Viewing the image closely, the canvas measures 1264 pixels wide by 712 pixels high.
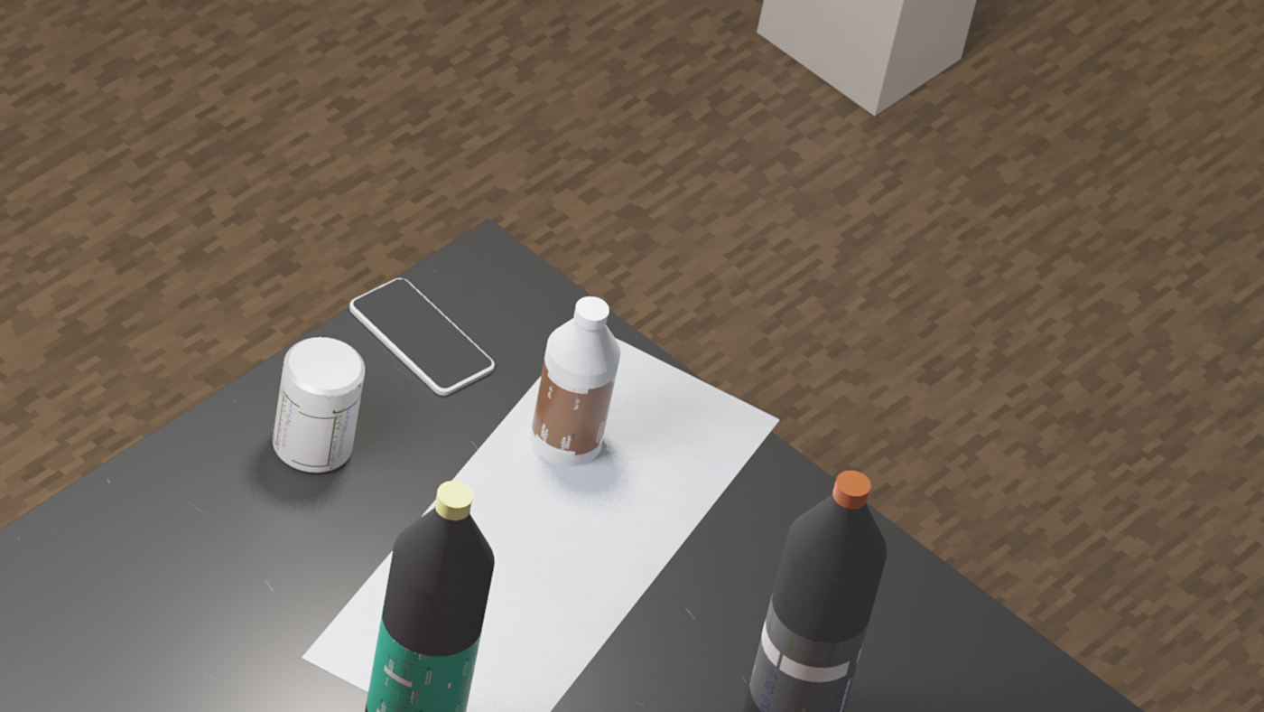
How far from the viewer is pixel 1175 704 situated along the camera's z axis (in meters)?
5.460

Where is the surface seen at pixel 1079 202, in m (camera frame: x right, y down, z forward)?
(0.532, -0.182, 6.010)

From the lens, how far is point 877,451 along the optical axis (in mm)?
5664

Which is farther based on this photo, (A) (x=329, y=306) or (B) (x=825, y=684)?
(A) (x=329, y=306)

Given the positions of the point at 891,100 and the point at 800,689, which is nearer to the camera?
the point at 800,689

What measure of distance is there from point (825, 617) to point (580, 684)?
0.272 meters

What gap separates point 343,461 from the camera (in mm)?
4661

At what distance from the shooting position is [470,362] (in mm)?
4777

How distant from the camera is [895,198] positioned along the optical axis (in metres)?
5.967

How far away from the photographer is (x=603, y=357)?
462.9cm

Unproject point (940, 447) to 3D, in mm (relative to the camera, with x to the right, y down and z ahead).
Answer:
(347, 103, 5684)

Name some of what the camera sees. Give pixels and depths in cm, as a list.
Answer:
- phone (422,336): 479.2 cm
- bottle (432,610): 427.0 cm

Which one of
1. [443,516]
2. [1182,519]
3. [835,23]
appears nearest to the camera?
[443,516]

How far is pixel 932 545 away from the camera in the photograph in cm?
557.4

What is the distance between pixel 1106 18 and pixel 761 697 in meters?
1.985

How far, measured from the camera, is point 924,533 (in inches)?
219.88

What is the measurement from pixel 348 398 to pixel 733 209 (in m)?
1.384

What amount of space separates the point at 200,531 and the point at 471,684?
0.342m
